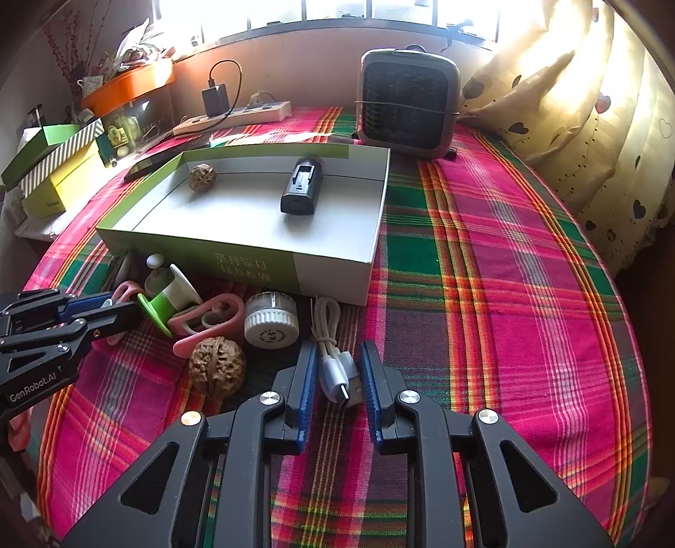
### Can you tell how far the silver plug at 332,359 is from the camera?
11.5 cm

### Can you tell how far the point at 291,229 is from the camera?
18.8 cm

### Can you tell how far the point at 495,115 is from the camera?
35.5 cm

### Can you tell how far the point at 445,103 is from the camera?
20.6 cm

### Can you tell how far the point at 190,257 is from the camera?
14.6 cm

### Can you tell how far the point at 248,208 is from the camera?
20.8 cm

